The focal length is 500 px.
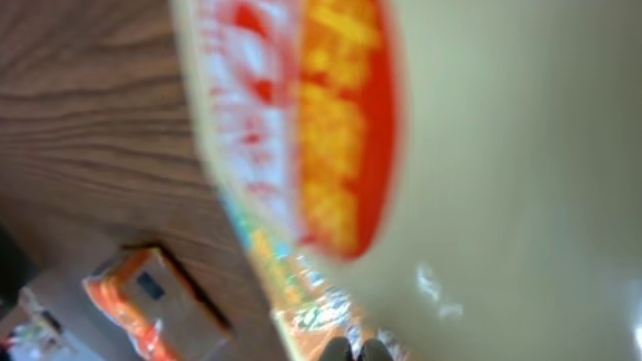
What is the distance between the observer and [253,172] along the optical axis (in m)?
0.120

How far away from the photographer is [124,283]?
19.7 centimetres

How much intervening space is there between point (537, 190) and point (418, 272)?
3.5cm

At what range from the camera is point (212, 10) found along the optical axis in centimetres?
9.6

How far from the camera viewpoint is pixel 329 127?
0.092 metres

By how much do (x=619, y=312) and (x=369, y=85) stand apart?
0.053 metres

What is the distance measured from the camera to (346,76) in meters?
0.083

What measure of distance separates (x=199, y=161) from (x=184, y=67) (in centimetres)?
3.1

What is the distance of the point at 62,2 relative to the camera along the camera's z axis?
0.135 metres

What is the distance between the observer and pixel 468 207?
0.269 feet

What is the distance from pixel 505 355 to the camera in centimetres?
9.8

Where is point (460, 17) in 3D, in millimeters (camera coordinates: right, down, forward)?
(18, -21, 64)

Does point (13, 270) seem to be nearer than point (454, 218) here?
No

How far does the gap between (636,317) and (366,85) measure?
0.182 feet

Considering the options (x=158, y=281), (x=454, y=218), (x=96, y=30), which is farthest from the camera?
(x=158, y=281)

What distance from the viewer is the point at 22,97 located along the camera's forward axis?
211 mm

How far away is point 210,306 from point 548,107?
7.13 inches

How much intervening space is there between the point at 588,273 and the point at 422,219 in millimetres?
29

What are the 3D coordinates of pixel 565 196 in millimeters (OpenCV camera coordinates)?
(35, 2, 69)

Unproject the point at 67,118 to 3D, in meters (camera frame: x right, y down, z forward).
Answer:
(-0.092, -0.023, 0.188)

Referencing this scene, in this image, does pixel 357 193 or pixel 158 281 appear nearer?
pixel 357 193

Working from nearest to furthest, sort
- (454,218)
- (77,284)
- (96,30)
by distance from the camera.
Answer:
(454,218)
(96,30)
(77,284)

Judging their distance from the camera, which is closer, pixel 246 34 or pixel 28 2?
pixel 246 34
